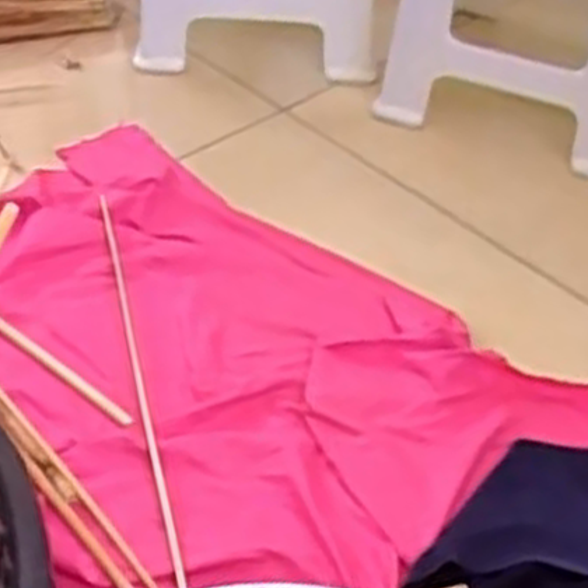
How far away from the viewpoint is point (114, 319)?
3.528ft

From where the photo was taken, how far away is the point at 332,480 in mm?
932

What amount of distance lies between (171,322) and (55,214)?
0.197m

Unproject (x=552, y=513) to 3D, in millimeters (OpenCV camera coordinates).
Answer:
(206, 175, 912)

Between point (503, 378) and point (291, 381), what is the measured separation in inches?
7.43

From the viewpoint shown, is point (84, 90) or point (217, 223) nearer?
point (217, 223)

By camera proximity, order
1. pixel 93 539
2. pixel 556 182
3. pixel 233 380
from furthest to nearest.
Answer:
1. pixel 556 182
2. pixel 233 380
3. pixel 93 539

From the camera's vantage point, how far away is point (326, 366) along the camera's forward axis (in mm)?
1030

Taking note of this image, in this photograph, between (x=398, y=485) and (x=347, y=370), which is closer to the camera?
(x=398, y=485)

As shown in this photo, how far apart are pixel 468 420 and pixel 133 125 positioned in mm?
568

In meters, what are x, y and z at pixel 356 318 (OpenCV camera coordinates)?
(0.059, 0.023, 1.060)

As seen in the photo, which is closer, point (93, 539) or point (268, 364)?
point (93, 539)

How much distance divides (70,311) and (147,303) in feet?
0.247

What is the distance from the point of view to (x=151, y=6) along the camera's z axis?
138.1 centimetres

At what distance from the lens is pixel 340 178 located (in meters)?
1.290

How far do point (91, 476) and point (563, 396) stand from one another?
41.6cm

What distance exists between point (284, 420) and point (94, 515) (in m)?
0.185

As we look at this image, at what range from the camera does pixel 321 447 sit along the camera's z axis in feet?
3.128

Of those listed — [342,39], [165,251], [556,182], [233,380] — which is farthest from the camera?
[342,39]

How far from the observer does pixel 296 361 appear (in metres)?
1.036

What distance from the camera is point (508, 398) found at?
39.25 inches

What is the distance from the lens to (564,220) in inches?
49.16

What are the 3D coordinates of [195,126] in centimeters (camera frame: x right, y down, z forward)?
(-11.9, -20.2, 133.6)
